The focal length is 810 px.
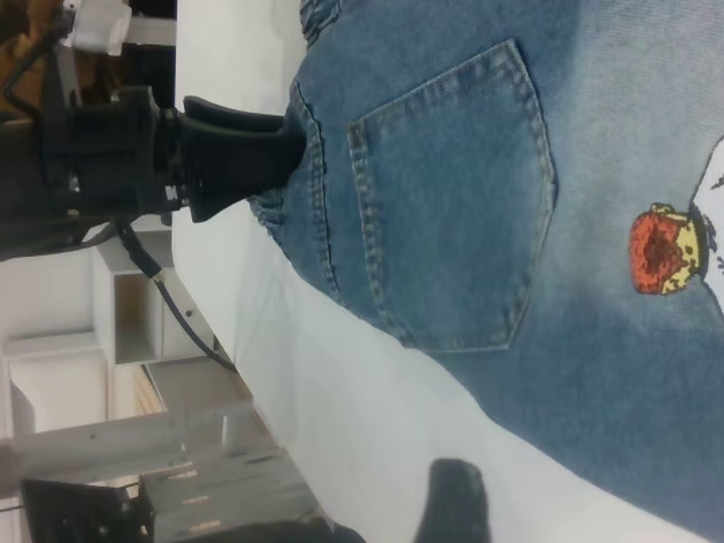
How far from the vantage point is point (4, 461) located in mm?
1533

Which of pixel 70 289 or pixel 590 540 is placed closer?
pixel 590 540

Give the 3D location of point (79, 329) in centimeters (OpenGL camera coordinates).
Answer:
(-107.5, -22.4, -315.0)

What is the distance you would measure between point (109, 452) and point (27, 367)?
4.853 feet

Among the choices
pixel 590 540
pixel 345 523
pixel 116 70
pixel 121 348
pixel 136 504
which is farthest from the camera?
pixel 121 348

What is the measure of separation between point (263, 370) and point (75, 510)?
82.0cm

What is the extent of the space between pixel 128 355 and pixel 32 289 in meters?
0.470

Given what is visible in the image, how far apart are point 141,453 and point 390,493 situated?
1361 mm

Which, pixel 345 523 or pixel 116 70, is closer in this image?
pixel 345 523

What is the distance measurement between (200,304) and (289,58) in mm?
293

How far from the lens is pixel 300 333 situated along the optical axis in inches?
20.75

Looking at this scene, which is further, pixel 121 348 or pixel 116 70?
pixel 121 348

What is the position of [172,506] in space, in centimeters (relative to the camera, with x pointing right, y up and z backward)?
(-30.5, -37.8, -131.7)

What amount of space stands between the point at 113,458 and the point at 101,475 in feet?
0.158

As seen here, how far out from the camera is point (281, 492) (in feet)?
4.624

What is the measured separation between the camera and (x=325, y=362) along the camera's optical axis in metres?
0.496

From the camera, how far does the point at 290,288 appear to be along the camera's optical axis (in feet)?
1.755

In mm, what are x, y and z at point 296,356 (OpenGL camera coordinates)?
(-43, -56, -538)

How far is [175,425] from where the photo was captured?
1.779 m

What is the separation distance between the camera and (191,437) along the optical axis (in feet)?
5.805

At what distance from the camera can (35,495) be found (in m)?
1.268

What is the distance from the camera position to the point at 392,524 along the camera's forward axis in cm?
43.5

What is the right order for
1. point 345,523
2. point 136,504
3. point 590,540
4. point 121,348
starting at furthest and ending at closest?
1. point 121,348
2. point 136,504
3. point 345,523
4. point 590,540
